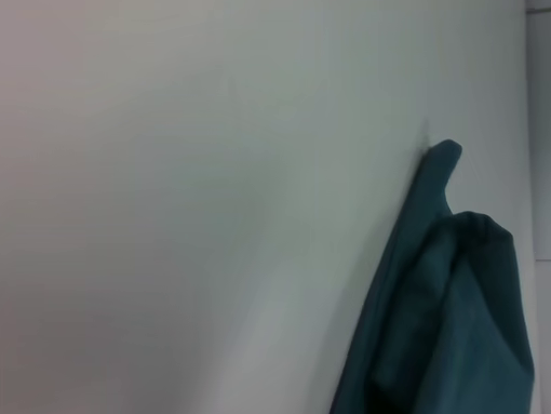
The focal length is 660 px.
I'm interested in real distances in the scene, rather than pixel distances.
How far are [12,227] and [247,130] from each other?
79mm

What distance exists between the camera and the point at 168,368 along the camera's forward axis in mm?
139

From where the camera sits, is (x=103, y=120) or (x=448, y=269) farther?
(x=448, y=269)

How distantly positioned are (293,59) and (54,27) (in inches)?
3.84

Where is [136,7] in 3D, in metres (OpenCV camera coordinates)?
(-0.027, -0.039, 0.129)

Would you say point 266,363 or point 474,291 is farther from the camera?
point 474,291

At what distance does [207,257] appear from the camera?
15.2cm

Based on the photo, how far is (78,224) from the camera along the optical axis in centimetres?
11.4

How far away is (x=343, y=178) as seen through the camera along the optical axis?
9.31 inches

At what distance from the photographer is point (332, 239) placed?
226 mm

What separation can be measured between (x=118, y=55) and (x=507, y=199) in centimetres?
65.4

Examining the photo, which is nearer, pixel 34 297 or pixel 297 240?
pixel 34 297

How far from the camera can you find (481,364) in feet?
0.88

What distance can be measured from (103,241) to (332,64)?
13.0 cm

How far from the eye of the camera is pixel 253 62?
0.17 m

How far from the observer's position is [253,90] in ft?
0.57

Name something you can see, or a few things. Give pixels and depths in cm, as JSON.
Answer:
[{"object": "shirt", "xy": [444, 341], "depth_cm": 25.5}]

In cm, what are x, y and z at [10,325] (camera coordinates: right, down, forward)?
(-4.0, 1.8, 10.2)
